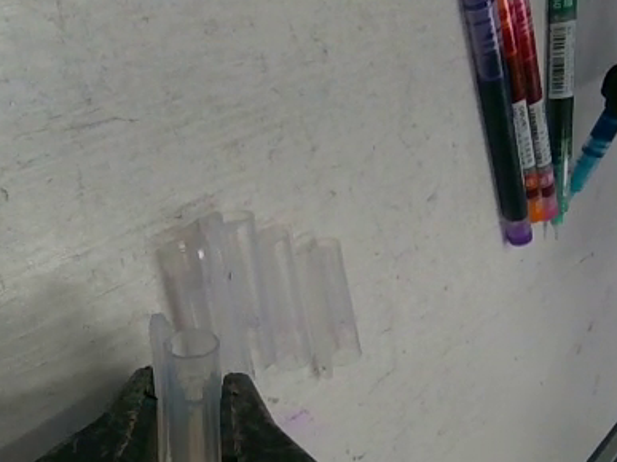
<question>Distance of the loose caps near (262, 301) from the gripper fingertips (millimetres)? Roughly is fine. Return JSON.</question>
<answer>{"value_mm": 38}</answer>
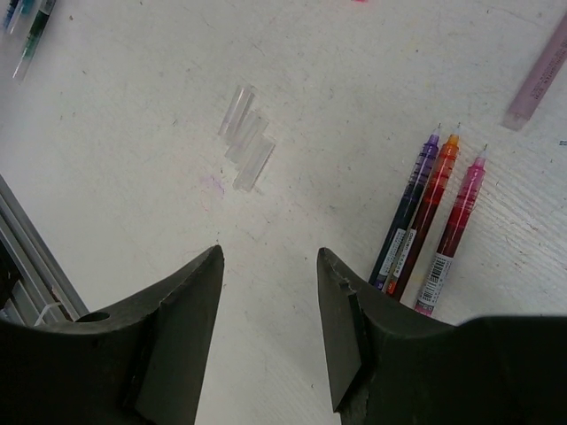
<question>Distance of the purple pen near (412, 206) from the gripper fingertips (millimetres)? Roughly is fine. Return JSON.</question>
<answer>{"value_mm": 100}</answer>
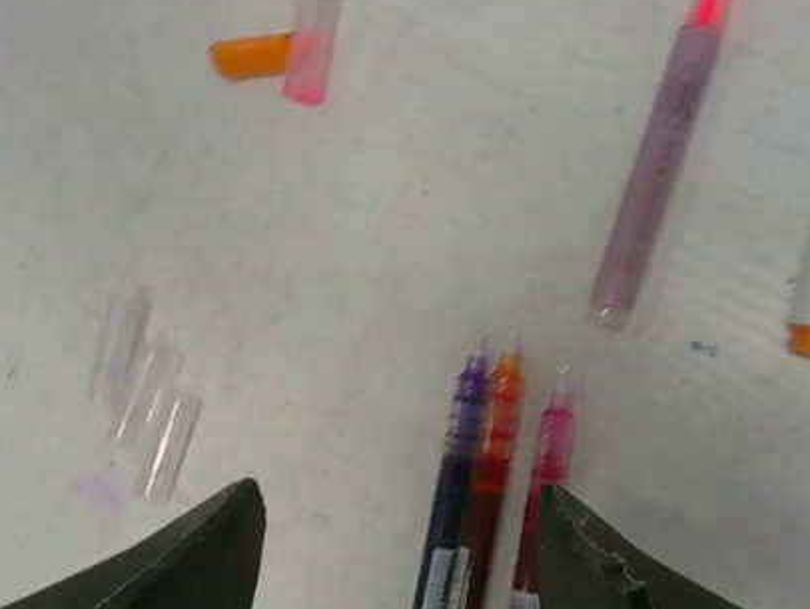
<question>Distance of the orange cap near (250, 56) from the gripper fingertips (millimetres)? Roughly is fine. Return JSON.</question>
<answer>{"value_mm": 188}</answer>
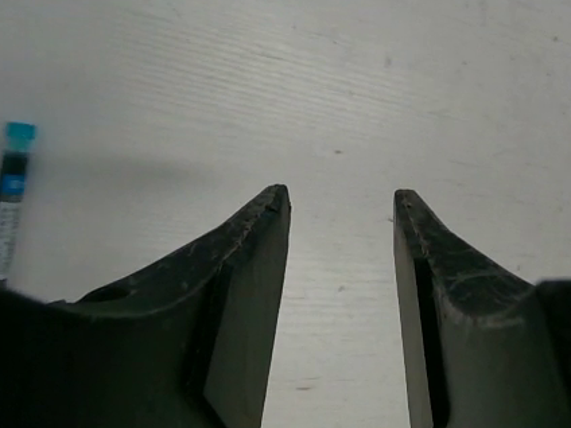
<question>Distance of the cyan-tipped pen from the gripper fingertips (millimetres)? Roughly is fine. Return JSON.</question>
<answer>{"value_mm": 138}</answer>
